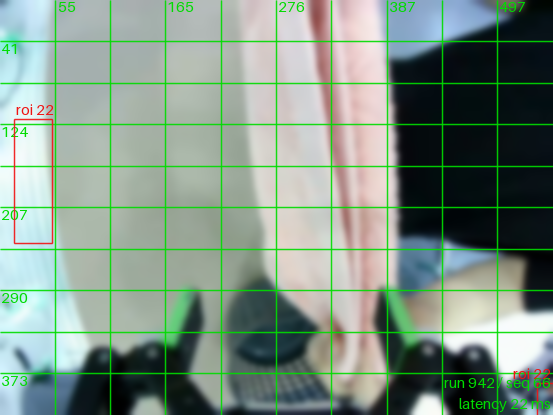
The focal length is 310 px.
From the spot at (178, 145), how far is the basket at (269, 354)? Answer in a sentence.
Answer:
A straight line from the spot at (178, 145) to the basket at (269, 354) would be 0.462 m long.
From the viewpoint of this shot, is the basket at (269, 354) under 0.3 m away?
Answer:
No.
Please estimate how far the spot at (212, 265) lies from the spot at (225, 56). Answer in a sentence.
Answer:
The 3D distance between the spot at (212, 265) and the spot at (225, 56) comes to 0.398 m.
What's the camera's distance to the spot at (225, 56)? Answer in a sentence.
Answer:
Measured from the camera, the spot at (225, 56) is 0.531 m away.
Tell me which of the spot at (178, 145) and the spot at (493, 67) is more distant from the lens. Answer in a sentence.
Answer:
Checking the spot at (178, 145) against the spot at (493, 67), the farther from the camera turns out to be the spot at (178, 145).
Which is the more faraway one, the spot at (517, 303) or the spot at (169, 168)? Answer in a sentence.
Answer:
Of the spot at (517, 303) and the spot at (169, 168), the one farther from the camera is the spot at (169, 168).
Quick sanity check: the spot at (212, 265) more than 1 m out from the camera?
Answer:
No.
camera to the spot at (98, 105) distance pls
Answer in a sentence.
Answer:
Seen from the camera, the spot at (98, 105) lies at a depth of 0.481 m.
